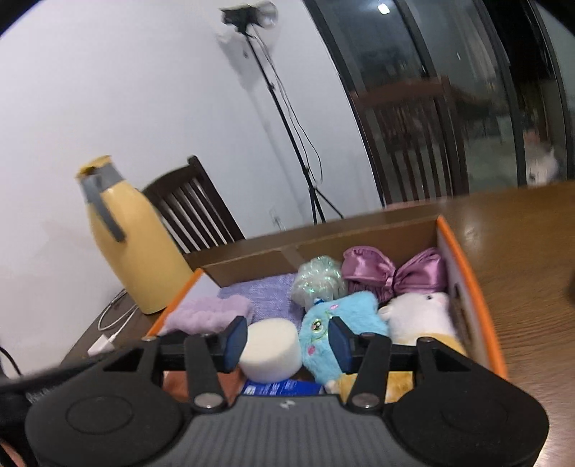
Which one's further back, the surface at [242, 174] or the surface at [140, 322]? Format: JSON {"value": "surface at [242, 174]"}
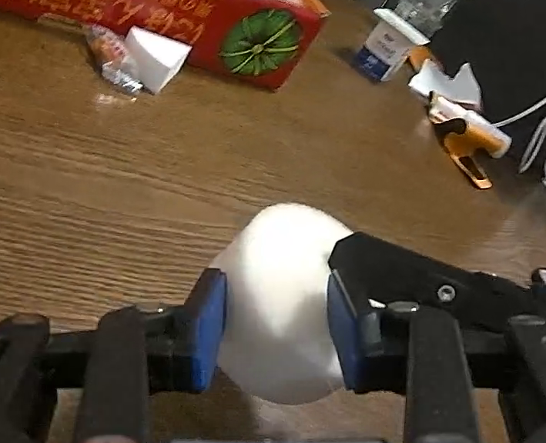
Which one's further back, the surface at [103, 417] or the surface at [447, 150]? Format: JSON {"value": "surface at [447, 150]"}
